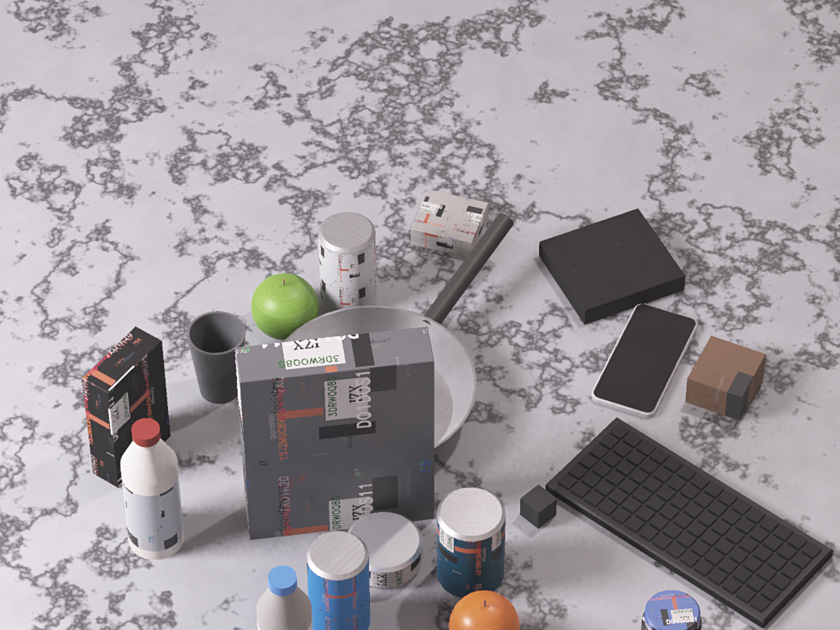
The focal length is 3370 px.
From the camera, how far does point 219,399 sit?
12.673 ft

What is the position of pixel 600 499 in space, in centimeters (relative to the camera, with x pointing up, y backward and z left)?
(-20.6, -375.0, -20.0)

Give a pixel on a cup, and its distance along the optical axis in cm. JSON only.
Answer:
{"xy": [216, 353], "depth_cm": 379.2}

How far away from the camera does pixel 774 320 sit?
12.971ft

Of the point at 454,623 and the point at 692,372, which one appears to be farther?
the point at 692,372

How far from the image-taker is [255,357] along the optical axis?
11.685 feet

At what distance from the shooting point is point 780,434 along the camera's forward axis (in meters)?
3.836

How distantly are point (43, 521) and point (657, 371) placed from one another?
72.5cm

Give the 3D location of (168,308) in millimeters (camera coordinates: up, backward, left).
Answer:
(7, -3969, 296)

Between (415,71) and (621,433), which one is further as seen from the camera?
(415,71)

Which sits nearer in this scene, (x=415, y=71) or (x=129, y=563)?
(x=129, y=563)

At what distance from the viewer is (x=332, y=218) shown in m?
3.898

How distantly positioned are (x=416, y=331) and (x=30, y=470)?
51.2 centimetres

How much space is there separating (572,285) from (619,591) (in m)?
0.435

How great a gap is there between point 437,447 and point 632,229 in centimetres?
41.4

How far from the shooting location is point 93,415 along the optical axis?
3714 millimetres

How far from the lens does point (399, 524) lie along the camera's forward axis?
3.705 m

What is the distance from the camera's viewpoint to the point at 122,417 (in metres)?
3.718
